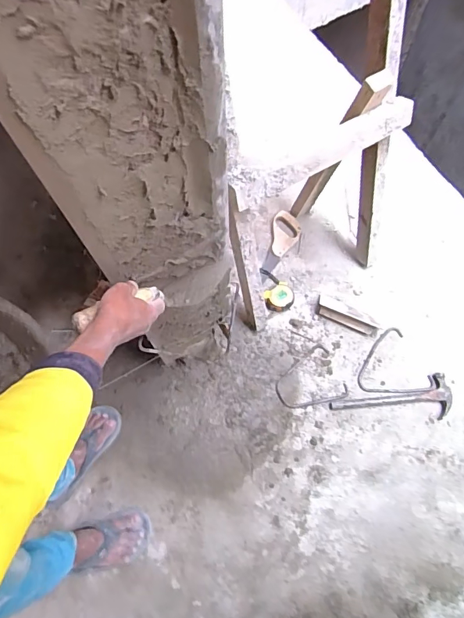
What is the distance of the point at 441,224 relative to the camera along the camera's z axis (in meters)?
1.358

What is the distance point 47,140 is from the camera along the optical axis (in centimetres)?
36.1

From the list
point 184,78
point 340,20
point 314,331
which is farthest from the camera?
point 340,20

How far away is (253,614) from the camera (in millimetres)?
977

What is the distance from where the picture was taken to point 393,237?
4.323 ft

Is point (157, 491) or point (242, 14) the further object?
point (242, 14)

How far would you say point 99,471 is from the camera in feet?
3.607

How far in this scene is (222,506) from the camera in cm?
107.6

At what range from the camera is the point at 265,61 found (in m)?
1.652

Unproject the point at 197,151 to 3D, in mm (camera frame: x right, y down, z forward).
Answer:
(-38, -176, 481)

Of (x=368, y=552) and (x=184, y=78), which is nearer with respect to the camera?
(x=184, y=78)

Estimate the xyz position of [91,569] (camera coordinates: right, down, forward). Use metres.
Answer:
(-0.336, 0.624, 1.029)

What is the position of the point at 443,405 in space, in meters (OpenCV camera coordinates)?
(0.565, 0.257, 1.147)

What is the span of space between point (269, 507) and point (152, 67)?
100.7 centimetres

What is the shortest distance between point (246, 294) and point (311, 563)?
0.664 meters

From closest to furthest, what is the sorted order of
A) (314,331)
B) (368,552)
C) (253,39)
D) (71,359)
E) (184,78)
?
(184,78) < (71,359) < (368,552) < (314,331) < (253,39)

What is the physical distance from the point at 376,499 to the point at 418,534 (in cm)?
11.9

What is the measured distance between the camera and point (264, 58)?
1.653 meters

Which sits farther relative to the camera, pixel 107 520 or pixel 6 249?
pixel 6 249

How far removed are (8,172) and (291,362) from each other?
1086 mm

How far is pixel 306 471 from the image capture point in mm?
1101

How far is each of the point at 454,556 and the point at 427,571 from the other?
76mm

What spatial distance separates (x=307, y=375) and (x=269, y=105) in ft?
3.566
